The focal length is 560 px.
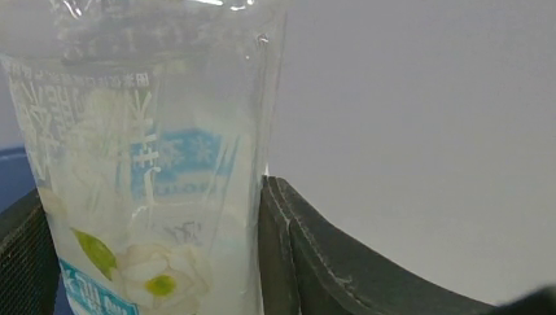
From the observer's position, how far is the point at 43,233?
0.376 feet

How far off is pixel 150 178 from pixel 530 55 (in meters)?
0.476

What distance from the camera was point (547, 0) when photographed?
48.1 centimetres

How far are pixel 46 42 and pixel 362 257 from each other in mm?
67

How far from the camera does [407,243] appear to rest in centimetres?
65.7

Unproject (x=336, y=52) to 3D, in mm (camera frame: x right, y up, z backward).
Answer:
(51, 96, -521)

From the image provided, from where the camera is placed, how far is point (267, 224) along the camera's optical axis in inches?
5.04

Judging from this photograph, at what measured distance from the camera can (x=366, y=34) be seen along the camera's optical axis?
50.9 centimetres

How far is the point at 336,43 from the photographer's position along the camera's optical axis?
0.515m

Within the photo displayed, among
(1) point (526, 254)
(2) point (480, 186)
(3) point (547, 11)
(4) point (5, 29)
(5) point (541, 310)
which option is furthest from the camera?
(1) point (526, 254)

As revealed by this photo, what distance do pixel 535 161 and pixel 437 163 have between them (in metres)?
0.088

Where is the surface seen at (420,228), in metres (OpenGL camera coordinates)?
(0.149, -0.075, -0.643)

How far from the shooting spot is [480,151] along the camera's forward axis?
578 millimetres

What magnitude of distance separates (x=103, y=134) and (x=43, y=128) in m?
0.013

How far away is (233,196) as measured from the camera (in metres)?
0.119

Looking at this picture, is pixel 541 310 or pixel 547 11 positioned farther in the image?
pixel 547 11

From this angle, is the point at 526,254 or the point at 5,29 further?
the point at 526,254

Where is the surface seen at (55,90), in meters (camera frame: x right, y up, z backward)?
(-0.042, 0.013, -0.100)

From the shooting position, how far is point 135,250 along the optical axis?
4.47 inches

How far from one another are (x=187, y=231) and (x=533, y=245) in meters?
0.609

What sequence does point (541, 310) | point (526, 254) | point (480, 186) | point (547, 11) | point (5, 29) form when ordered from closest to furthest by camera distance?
point (541, 310), point (5, 29), point (547, 11), point (480, 186), point (526, 254)

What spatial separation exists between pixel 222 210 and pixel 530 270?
0.630 meters

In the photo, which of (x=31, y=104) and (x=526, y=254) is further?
(x=526, y=254)
